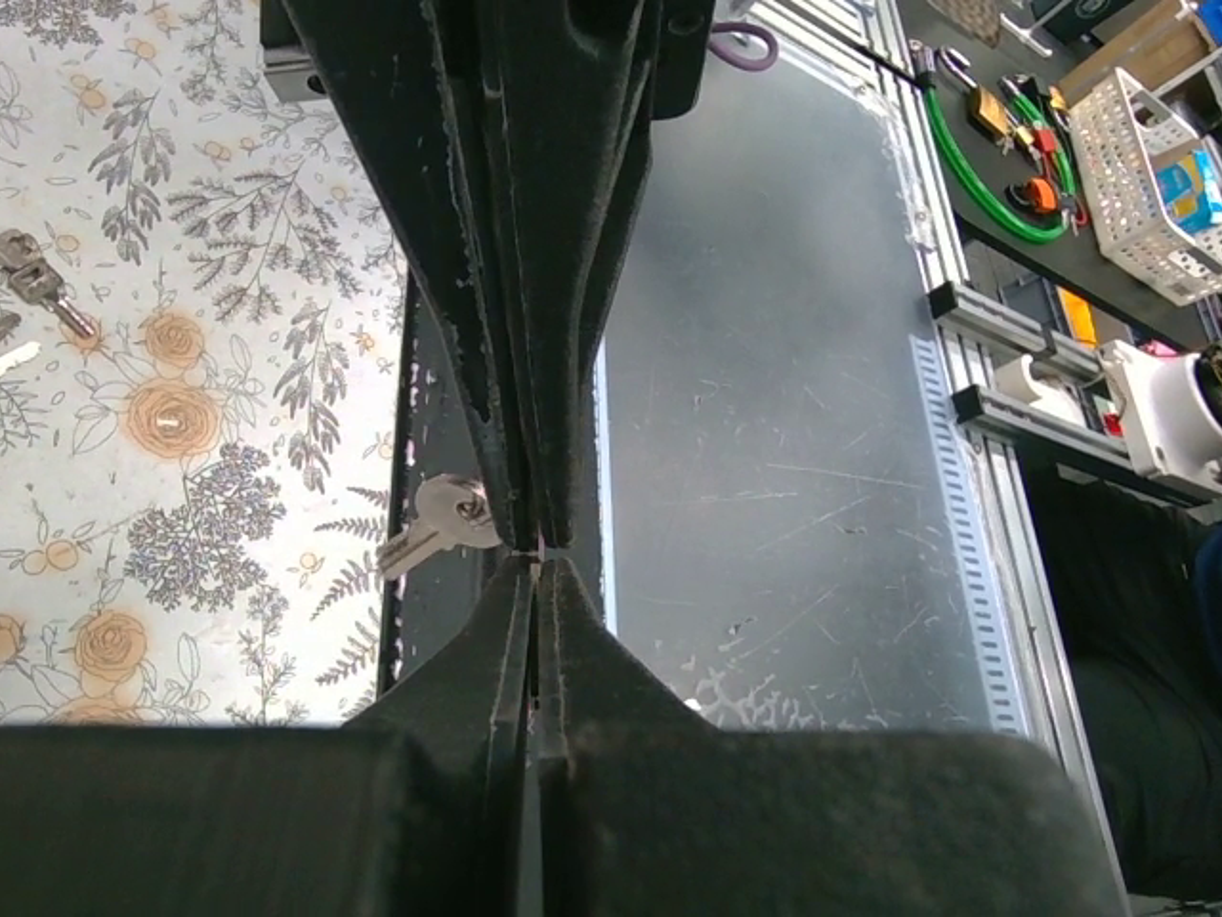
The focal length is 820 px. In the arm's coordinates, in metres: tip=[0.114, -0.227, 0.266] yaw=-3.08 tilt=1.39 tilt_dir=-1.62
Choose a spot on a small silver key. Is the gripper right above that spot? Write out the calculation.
Small silver key: pixel (37, 285)
Spot straight below the gripper: (254, 755)
Error right in the image ≈ -0.130 m
Error up in the image ≈ 0.190 m
Image right, in the arm's axes = (cos(yaw), sin(yaw)) = (cos(-3.08), sin(-3.08)) = (-0.998, -0.062)
Image up, in the arm's axes = (-sin(yaw), cos(yaw)) = (0.062, -0.998)
Move = error right × image right + error up × image up = -0.130 × (-0.998, -0.062) + 0.190 × (0.062, -0.998) = (0.142, -0.182) m
New position = tip + move = (0.114, -0.227) + (0.142, -0.182) = (0.256, -0.409) m
Distance to move = √(0.142² + (-0.182)²) = 0.231 m
Lined up (within 0.02 m)? 0.231 ≥ 0.02, so no
